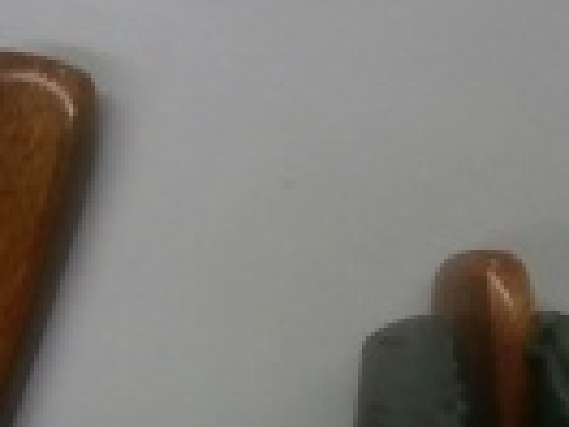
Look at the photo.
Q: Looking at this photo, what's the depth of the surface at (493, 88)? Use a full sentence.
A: The surface at (493, 88) has a depth from the camera of 11.7 cm.
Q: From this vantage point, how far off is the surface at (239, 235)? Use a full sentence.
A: From the viewpoint of this photo, the surface at (239, 235) is 12.0 cm away.
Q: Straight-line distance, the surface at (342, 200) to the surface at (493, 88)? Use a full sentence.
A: The distance separating the surface at (342, 200) and the surface at (493, 88) is roughly 2.3 cm.
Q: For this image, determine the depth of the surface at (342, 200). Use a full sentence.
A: The surface at (342, 200) has a depth from the camera of 11.8 cm.
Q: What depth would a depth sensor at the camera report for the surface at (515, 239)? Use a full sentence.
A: The distance between the lens and the surface at (515, 239) is 11.2 cm.
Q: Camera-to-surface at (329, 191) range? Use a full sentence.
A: Relative to the camera, the surface at (329, 191) sits at a depth of 11.9 cm.
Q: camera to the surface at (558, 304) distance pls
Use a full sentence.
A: The z-distance from the camera to the surface at (558, 304) is 10.8 cm.
